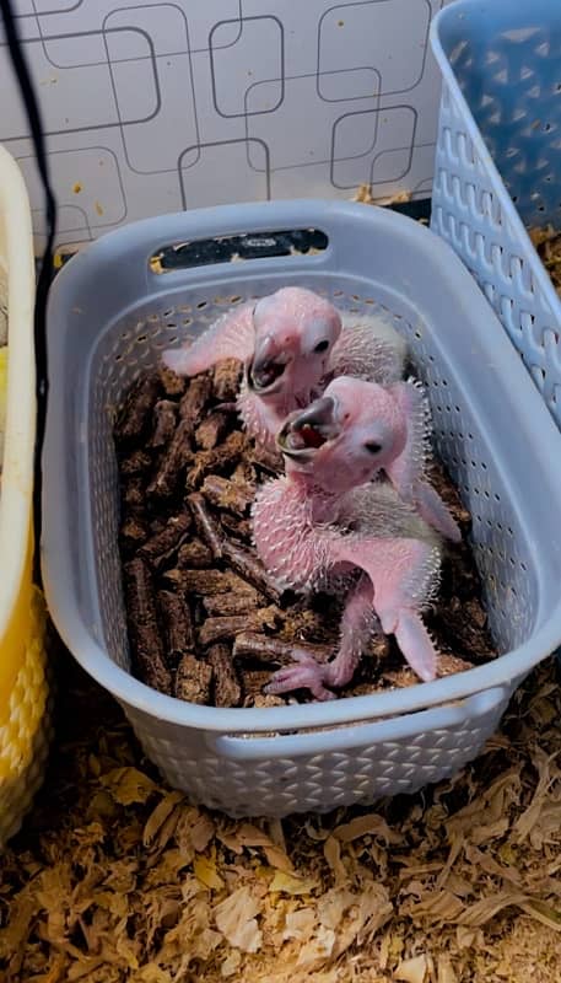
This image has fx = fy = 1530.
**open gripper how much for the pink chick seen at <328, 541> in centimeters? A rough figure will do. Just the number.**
7

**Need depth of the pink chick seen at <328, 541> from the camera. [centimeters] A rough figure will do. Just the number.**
57

